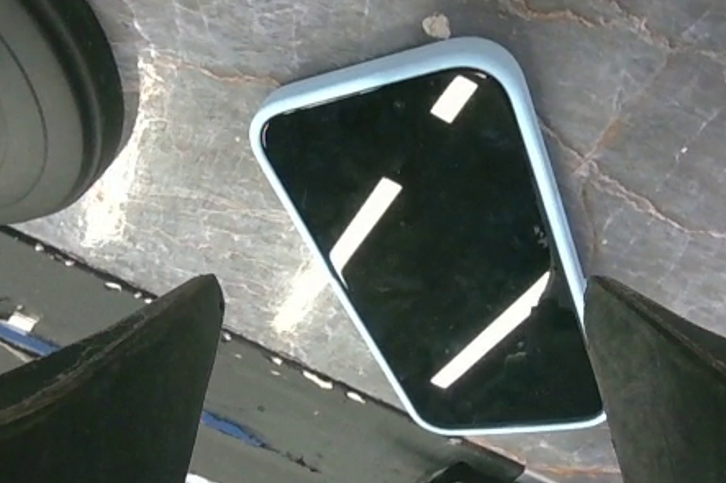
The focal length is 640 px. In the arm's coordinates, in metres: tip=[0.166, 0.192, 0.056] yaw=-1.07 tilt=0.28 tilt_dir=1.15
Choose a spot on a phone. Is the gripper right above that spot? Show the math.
Phone: at (407, 166)
Where the gripper would land: (424, 197)
Error right in the image ≈ -0.005 m
Error up in the image ≈ 0.010 m
Image right, in the arm's axes = (cos(yaw), sin(yaw)) = (cos(-1.07), sin(-1.07)) = (0.480, -0.877)
Image up, in the arm's axes = (-sin(yaw), cos(yaw)) = (0.877, 0.480)
Move = error right · image right + error up · image up = -0.005 · (0.480, -0.877) + 0.010 · (0.877, 0.480) = (0.006, 0.009) m
Goal = tip + move = (0.166, 0.192) + (0.006, 0.009) = (0.172, 0.201) m
Length of the move = √(0.006² + 0.009²) = 0.011 m
Lined up (within 0.02 m)? 0.011 < 0.02, so yes
